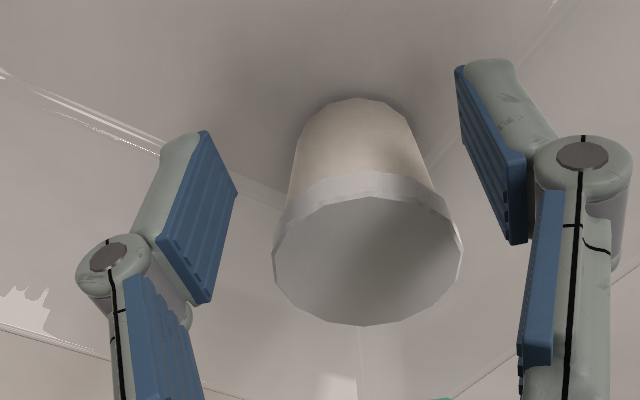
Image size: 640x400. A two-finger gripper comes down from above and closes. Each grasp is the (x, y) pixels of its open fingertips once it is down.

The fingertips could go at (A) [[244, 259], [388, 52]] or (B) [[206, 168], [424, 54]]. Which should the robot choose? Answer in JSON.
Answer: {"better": "A", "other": "slips"}

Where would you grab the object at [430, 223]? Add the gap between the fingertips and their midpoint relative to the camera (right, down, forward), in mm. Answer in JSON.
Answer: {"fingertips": [[246, 209], [478, 188]], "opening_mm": 75, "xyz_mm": [13, 0, 162]}

